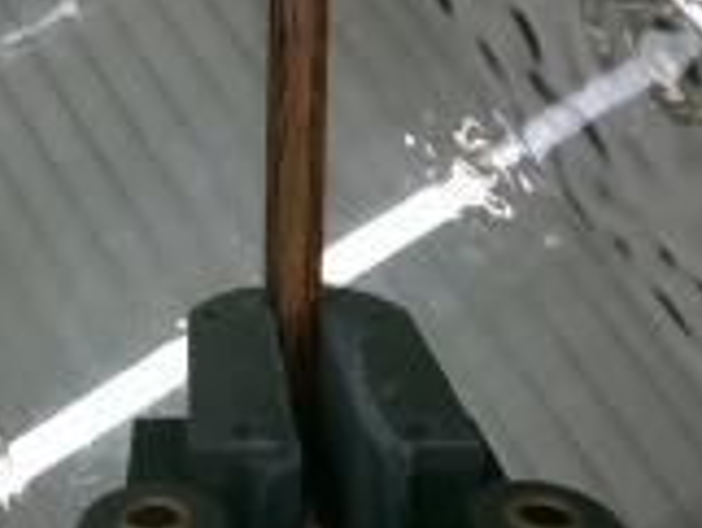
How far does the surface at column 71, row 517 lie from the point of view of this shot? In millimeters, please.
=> 192 mm.
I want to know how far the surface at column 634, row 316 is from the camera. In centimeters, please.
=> Approximately 20.6 cm.
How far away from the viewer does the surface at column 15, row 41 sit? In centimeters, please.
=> Around 22.1 cm.
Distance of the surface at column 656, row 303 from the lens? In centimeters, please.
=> The depth is 20.6 cm.
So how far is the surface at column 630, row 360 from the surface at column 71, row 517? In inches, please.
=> Somewhere around 4.7 in.
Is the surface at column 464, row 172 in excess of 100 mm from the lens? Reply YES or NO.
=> YES.
